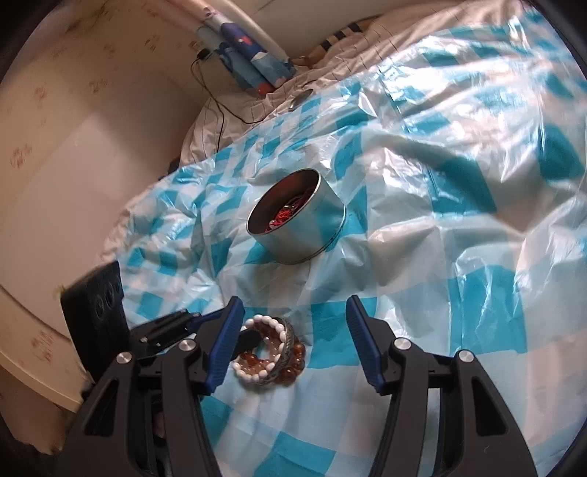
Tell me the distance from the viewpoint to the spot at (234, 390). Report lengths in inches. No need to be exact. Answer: It's roughly 7 inches from the lens.
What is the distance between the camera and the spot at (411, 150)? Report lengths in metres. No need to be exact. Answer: I'd estimate 0.18 metres.
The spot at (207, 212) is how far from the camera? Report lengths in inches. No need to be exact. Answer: Looks like 16 inches.
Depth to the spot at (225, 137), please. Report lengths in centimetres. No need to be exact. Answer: The camera is 75 centimetres from the spot at (225, 137).
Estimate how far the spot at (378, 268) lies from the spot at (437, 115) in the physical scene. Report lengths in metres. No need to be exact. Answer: Around 0.20 metres, point to point.
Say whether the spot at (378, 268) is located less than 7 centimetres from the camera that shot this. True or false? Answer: false
